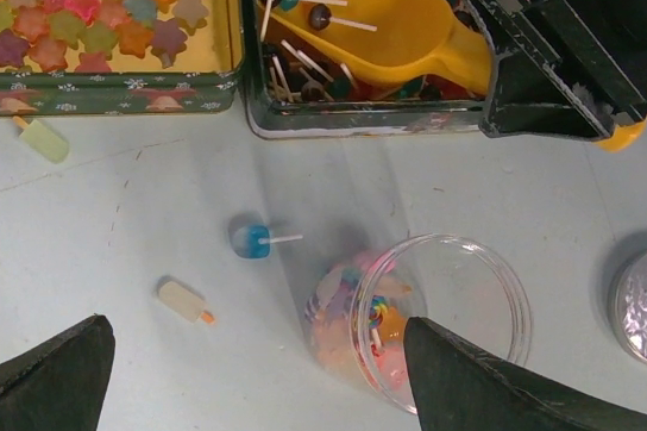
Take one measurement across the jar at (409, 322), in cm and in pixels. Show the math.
Physical size ≈ 11.6 cm
Edge pixels: (319, 362), (517, 276)
Apparent size = √((517 - 319)² + (362 - 276)²) = 216 px
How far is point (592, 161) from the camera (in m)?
0.360
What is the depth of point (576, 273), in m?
0.351
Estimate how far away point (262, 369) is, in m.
0.308
